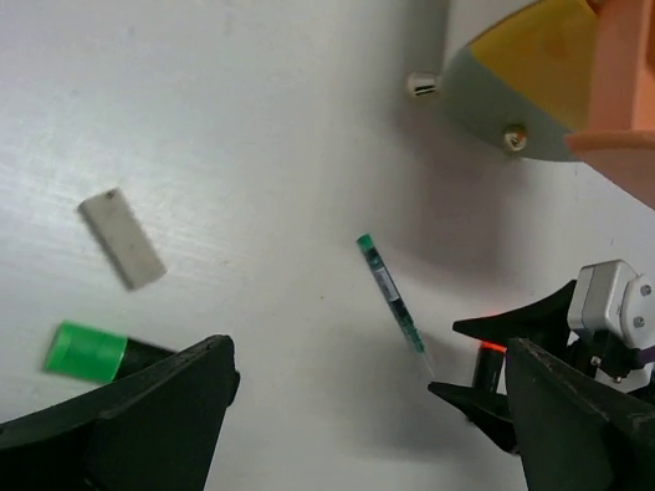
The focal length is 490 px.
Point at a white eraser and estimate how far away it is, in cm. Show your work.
Pixel: (108, 214)
Opposite edges: (96, 195), (149, 282)
Apparent size = √((149 - 96)² + (282 - 195)²) = 102 px
True size ≈ 5.4 cm
Distance = focal length × true size / apparent size = 490 × 5.4 / 102 = 25.9 cm
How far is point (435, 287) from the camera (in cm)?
44.4
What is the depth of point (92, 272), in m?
0.27
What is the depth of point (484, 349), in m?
0.48
